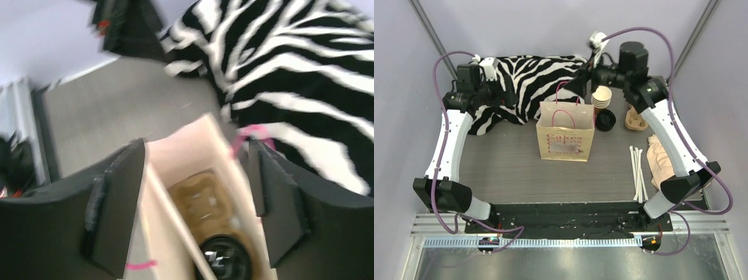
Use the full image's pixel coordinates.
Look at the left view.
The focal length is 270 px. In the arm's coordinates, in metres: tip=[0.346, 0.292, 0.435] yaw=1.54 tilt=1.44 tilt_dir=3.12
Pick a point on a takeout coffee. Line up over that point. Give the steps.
Takeout coffee: at (223, 261)
Where the gripper would land: (217, 237)
Gap right in the picture: about 0.009 m
Gap up in the picture: about -0.035 m
Picture right, in the arm's axes = (cos(yaw), sin(yaw)) = (cos(1.54), sin(1.54)) = (0.031, 1.000)
Picture up, in the arm's axes = (-sin(yaw), cos(yaw)) = (-1.000, 0.031)
Move = gap right * picture right + gap up * picture up = 0.009 * (0.031, 1.000) + (-0.035) * (-1.000, 0.031) = (0.035, 0.008) m
Goal = tip + move = (0.346, 0.292) + (0.035, 0.008) = (0.381, 0.300) m
Distance to move = sqrt(0.035^2 + 0.008^2) = 0.036 m
Lined up before moving (within 0.02 m)? 0.036 >= 0.02, so no
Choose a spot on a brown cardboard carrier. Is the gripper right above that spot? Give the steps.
Brown cardboard carrier: at (199, 201)
Where the gripper would land: (217, 237)
Gap right in the picture: about -0.037 m
Gap up in the picture: about 0.079 m
Picture right, in the arm's axes = (cos(yaw), sin(yaw)) = (cos(1.54), sin(1.54)) = (0.031, 1.000)
Picture up, in the arm's axes = (-sin(yaw), cos(yaw)) = (-1.000, 0.031)
Move = gap right * picture right + gap up * picture up = -0.037 * (0.031, 1.000) + 0.079 * (-1.000, 0.031) = (-0.080, -0.035) m
Goal = tip + move = (0.346, 0.292) + (-0.080, -0.035) = (0.266, 0.257) m
Distance to move = sqrt((-0.080)^2 + (-0.035)^2) = 0.087 m
Lined up (within 0.02 m)? 0.087 >= 0.02, so no
